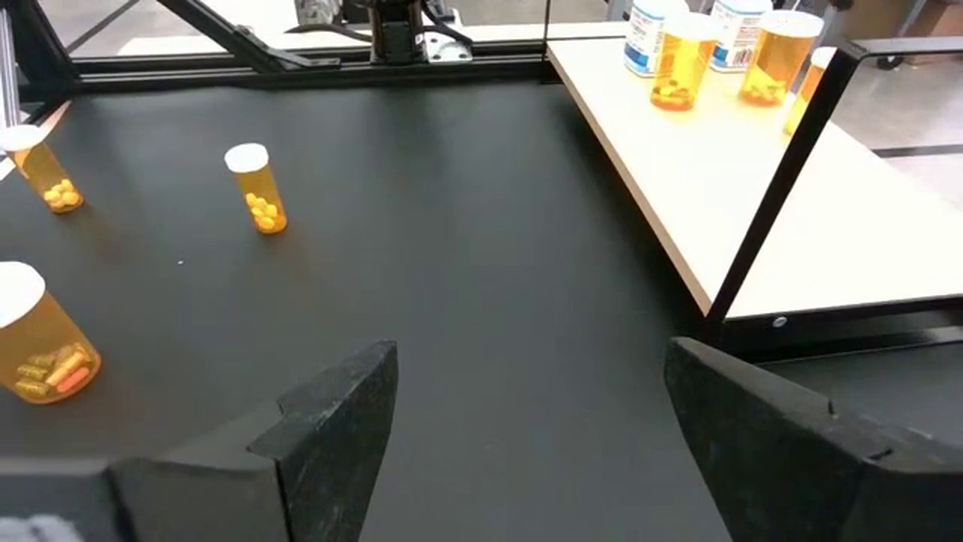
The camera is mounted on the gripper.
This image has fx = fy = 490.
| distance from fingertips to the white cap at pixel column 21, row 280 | 27.0 centimeters |
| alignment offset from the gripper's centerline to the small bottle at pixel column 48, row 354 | 23.3 centimeters to the left and 7.0 centimeters down |
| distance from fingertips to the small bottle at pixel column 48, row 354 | 27.1 centimeters |
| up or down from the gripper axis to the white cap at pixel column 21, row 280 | down |
